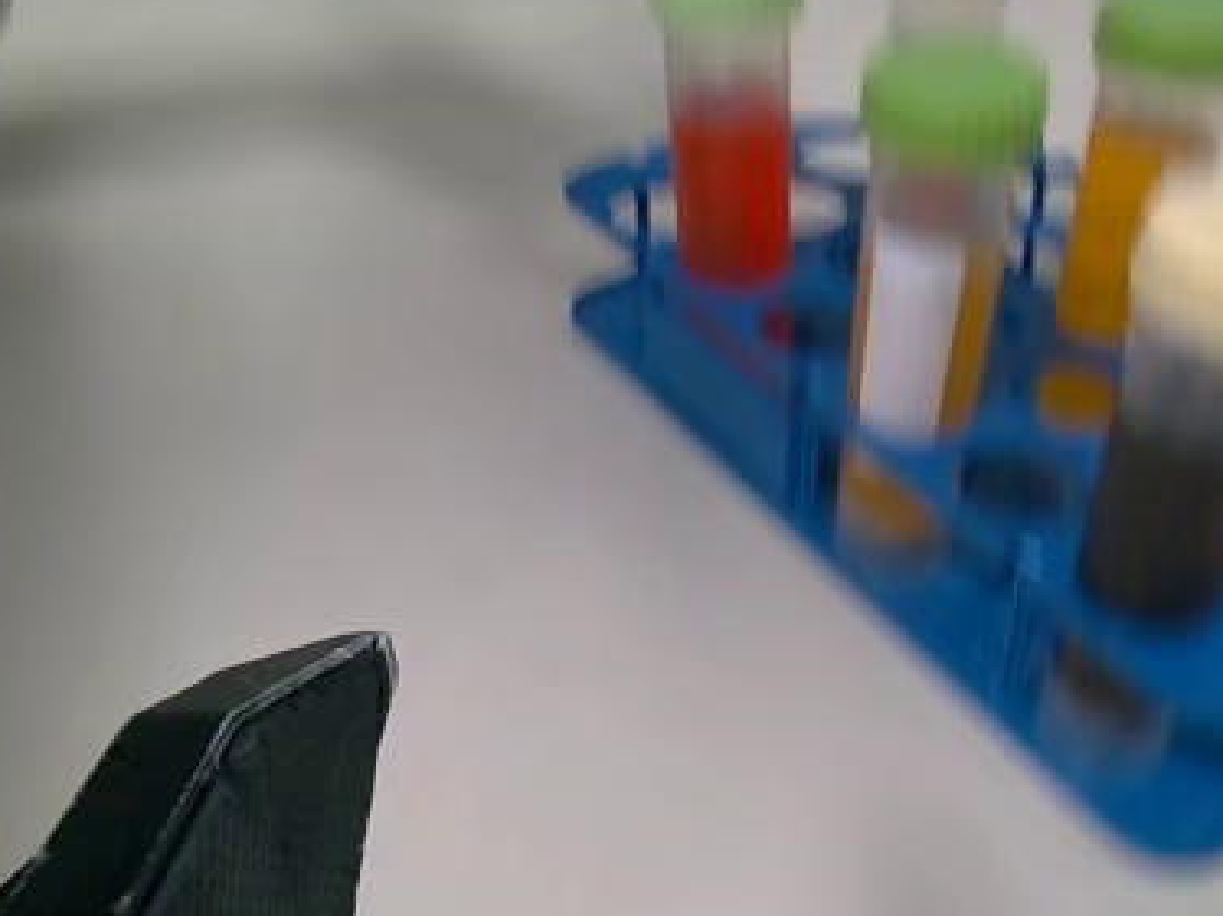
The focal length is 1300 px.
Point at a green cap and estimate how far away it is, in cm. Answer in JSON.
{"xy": [949, 99], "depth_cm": 23.2}
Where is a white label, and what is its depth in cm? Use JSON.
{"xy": [920, 273], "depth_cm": 25.2}
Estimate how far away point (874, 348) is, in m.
0.268
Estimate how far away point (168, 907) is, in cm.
6.3
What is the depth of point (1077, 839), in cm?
25.1
